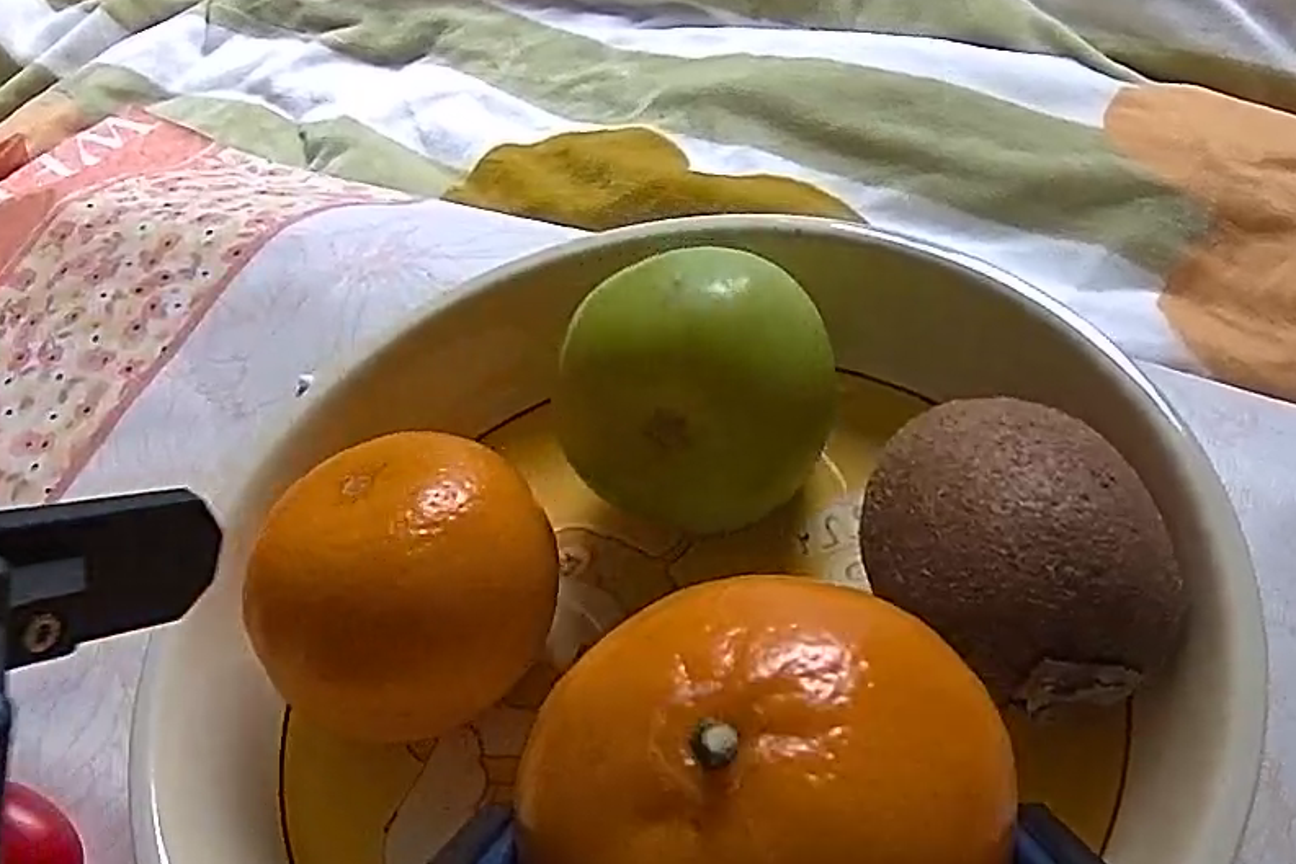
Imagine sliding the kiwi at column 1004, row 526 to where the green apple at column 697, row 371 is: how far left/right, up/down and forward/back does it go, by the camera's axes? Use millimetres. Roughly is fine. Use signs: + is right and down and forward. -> [-50, -28, 26]
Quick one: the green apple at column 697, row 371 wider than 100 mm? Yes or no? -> no
